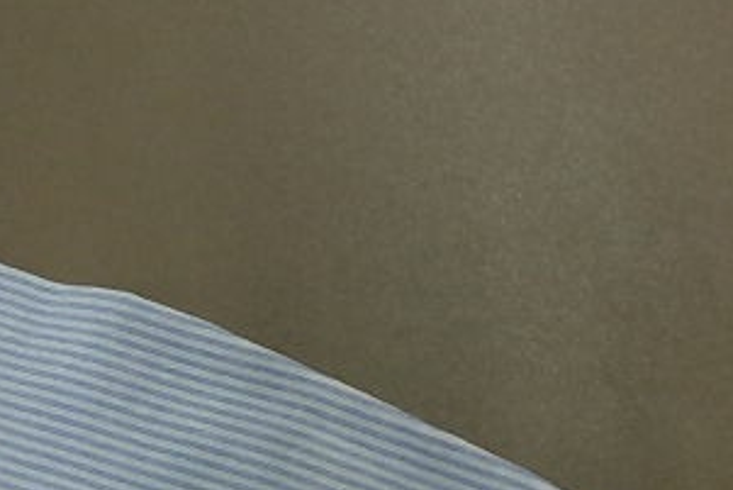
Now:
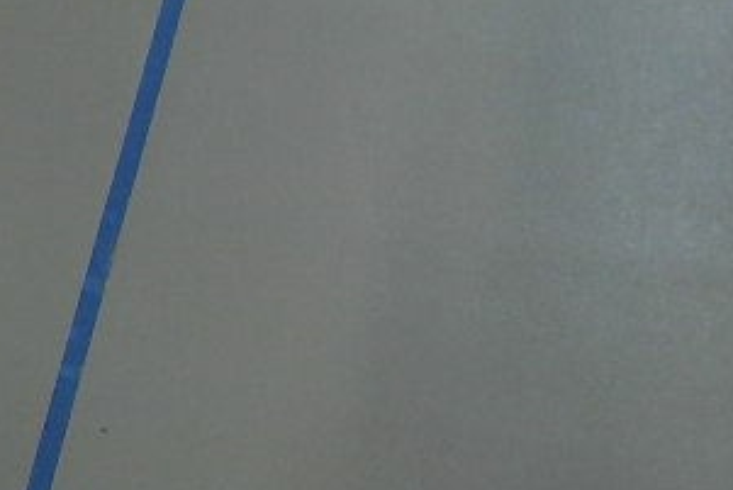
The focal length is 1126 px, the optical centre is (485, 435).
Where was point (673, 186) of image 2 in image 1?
out of view
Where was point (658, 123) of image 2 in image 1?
out of view
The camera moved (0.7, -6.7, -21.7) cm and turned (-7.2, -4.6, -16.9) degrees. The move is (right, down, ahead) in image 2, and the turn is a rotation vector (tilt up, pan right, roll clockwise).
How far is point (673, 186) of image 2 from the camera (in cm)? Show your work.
Match in image 1: out of view, so can't triangulate
Depth by eye ~ 45.5 cm
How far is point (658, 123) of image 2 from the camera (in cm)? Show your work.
Match in image 1: out of view, so can't triangulate
Depth by eye ~ 46.2 cm
